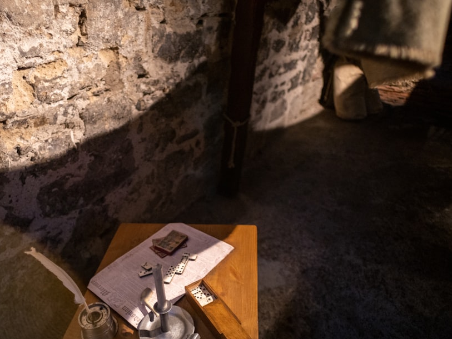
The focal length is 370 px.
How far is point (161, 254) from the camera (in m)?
0.921
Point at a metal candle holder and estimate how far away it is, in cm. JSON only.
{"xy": [167, 324], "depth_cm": 73.7}
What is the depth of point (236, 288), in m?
0.830
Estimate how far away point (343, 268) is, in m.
1.371
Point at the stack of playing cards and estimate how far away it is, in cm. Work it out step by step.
Location: (169, 243)
Edge pixels: (153, 250), (187, 236)
Size in the image = √((187 − 153)² + (250 − 236)²) = 37 px
Physical size ≈ 9.3 cm
Distance from the camera = focal length × physical size ÷ size in the image = 370 × 9.3 ÷ 37 = 93.0 cm
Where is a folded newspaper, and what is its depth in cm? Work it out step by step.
Location: (130, 263)
Edge pixels: (99, 298), (225, 242)
Size in the image = √((225 − 99)² + (298 − 242)²) = 138 px
Physical size ≈ 32.6 cm
Distance from the camera = focal length × physical size ÷ size in the image = 370 × 32.6 ÷ 138 = 87.4 cm
